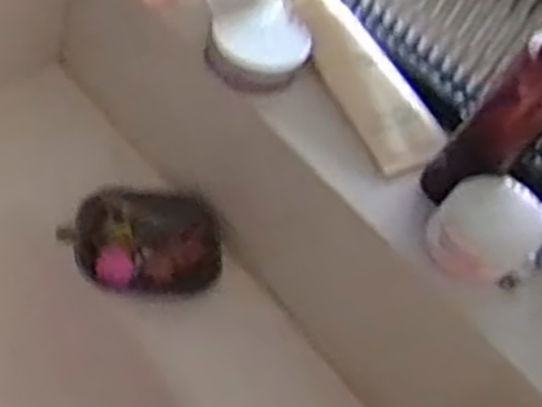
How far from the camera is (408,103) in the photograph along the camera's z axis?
24.14 inches

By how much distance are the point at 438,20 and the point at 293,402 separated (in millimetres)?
312

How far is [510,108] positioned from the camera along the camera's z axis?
0.53 meters

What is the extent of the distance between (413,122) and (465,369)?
0.17m

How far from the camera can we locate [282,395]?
25.28 inches

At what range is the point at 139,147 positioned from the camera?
0.72m

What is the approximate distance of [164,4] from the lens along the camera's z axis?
627mm

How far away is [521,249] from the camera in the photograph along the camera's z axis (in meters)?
0.56

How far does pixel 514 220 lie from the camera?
0.56 metres

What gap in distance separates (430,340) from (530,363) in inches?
2.49

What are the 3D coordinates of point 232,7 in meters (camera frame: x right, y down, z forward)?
(-0.033, -0.154, 0.620)

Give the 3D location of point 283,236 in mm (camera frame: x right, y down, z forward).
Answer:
(5, 26, 642)

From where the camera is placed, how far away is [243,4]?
24.37 inches

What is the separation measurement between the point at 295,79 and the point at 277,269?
15.7 centimetres

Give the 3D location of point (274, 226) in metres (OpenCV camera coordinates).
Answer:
(-0.002, 0.019, 0.643)

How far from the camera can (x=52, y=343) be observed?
0.60m

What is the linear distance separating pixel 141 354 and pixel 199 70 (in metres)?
0.23

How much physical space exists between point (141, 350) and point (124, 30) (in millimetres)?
279
